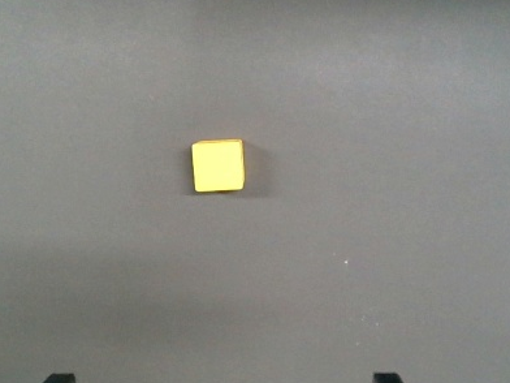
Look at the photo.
The little yellow block at pixel (216, 158) measures 5.0 cm across.
